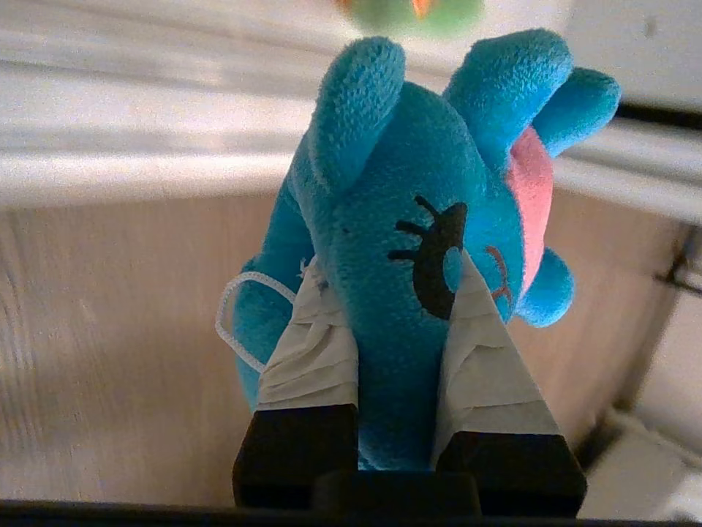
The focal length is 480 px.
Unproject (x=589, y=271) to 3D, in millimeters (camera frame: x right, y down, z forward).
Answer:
(615, 22, 1229)

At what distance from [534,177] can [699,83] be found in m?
0.418

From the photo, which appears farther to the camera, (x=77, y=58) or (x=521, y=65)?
(x=77, y=58)

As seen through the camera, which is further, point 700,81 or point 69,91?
point 700,81

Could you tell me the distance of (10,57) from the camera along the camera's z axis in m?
0.225

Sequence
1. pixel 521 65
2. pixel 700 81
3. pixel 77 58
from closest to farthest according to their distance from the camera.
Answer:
pixel 521 65 → pixel 77 58 → pixel 700 81

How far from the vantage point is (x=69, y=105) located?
25.0 cm

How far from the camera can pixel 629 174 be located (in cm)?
48.2

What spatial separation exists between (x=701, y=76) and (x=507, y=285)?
453 mm

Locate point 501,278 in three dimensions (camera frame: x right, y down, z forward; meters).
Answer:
(0.045, 0.005, 0.144)

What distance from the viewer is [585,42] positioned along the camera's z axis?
52.1 centimetres

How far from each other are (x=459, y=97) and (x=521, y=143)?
28 mm

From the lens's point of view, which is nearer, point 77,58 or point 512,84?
point 512,84

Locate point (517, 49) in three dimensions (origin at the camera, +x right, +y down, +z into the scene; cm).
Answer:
(5.0, -6.4, 14.4)

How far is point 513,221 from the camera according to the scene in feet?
0.482

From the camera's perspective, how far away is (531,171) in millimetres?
162

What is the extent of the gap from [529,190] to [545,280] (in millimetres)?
40

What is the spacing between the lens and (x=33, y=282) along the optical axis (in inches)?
12.58

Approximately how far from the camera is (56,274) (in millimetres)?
329

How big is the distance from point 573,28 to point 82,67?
503mm

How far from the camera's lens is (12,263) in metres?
0.308

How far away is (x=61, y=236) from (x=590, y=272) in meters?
1.220

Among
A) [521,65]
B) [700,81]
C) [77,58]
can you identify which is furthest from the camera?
[700,81]
